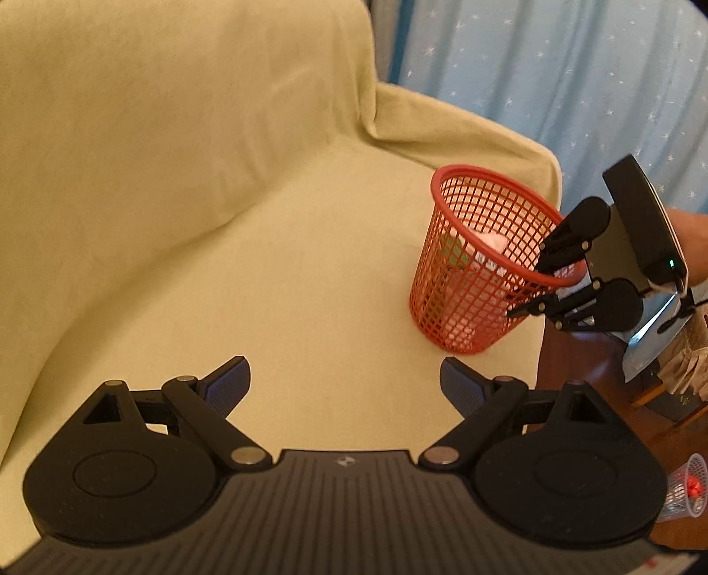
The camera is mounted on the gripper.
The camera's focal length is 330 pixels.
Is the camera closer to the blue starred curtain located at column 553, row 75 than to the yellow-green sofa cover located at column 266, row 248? No.
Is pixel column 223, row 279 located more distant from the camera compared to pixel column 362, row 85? No.
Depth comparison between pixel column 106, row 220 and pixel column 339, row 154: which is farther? pixel column 339, row 154
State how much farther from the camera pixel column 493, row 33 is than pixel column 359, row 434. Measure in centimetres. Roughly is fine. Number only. 27
